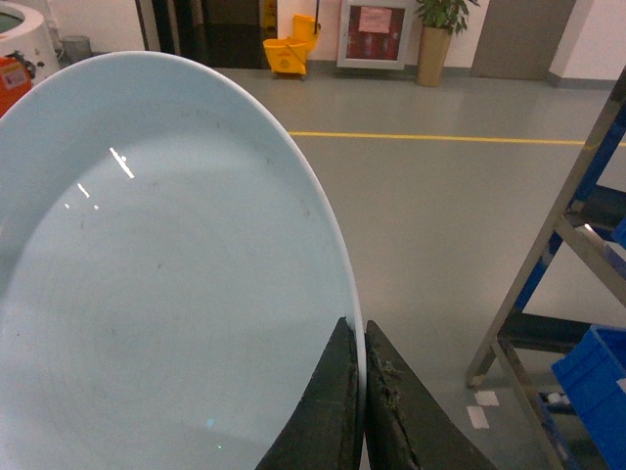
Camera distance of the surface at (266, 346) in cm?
roughly 11 centimeters

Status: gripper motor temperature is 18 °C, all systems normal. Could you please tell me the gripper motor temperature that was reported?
18 °C

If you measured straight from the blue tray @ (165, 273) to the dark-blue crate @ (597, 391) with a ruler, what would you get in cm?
roughly 106 centimeters

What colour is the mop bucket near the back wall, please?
Yellow-orange

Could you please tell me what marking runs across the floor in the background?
A straight yellow line

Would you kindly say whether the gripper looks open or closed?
Closed

